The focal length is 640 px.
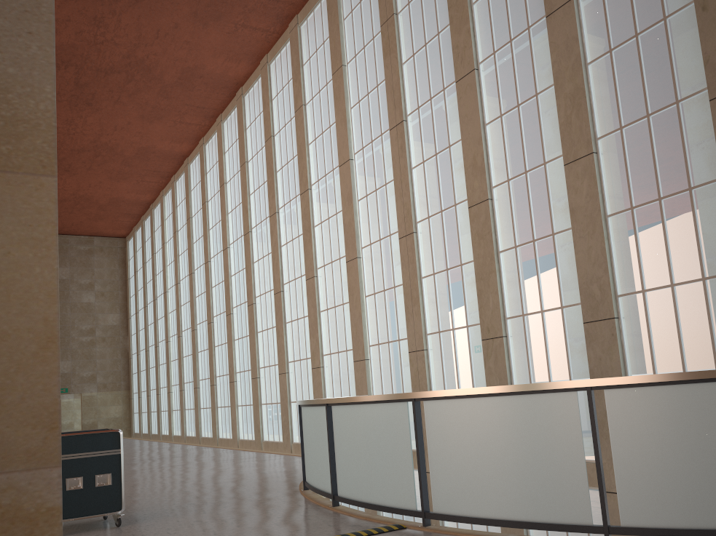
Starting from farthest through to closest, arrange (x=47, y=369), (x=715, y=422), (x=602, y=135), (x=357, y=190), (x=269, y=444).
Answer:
(x=269, y=444) → (x=357, y=190) → (x=602, y=135) → (x=715, y=422) → (x=47, y=369)

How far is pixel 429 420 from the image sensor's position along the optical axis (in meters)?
8.31

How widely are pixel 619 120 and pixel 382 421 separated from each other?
8329mm

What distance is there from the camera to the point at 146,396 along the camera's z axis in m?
50.4

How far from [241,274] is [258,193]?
172 inches

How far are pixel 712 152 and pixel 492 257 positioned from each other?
573 cm

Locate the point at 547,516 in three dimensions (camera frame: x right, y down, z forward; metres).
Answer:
(2.12, 2.79, 7.07)

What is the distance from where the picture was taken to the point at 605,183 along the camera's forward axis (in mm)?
13555

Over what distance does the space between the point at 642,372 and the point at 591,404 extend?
644 cm

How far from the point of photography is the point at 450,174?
59.2 ft

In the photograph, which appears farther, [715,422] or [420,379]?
[420,379]

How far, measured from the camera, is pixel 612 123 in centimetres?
1348

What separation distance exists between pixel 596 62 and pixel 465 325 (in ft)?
23.2

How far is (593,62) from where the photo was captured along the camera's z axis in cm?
1398

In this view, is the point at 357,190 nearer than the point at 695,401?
No

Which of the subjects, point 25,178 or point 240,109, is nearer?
point 25,178

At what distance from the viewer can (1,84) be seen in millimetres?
4679

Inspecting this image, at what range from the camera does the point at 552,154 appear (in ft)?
48.7

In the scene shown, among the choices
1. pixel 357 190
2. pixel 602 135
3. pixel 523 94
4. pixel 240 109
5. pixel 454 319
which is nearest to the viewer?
pixel 602 135

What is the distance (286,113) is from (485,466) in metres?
22.7

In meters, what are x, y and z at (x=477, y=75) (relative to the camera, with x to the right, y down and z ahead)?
(3.10, -5.00, 17.13)

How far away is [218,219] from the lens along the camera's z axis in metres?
35.6

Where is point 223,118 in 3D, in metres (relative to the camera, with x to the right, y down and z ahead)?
(-7.21, -7.99, 35.04)
